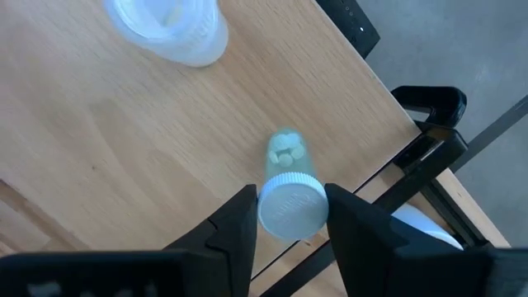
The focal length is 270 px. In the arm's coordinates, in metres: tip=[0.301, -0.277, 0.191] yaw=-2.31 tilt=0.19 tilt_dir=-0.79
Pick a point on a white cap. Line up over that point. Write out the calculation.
White cap: at (288, 194)
Going straight down, the gripper lands at: (294, 193)
Offset right in the image ≈ -0.003 m
Offset up in the image ≈ 0.005 m
Image right, in the arm's axes = (cos(yaw), sin(yaw)) = (cos(-2.31), sin(-2.31)) = (-0.674, -0.739)
Image up, in the arm's axes = (-sin(yaw), cos(yaw)) = (0.739, -0.674)
Move = offset right · image right + offset up · image up = -0.003 · (-0.674, -0.739) + 0.005 · (0.739, -0.674) = (0.006, -0.001) m
Goal = tip + move = (0.301, -0.277) + (0.006, -0.001) = (0.307, -0.278) m
Distance to move = √(0.006² + (-0.001)²) = 0.006 m
Already lined up (within 0.02 m)? 0.006 < 0.02, so yes
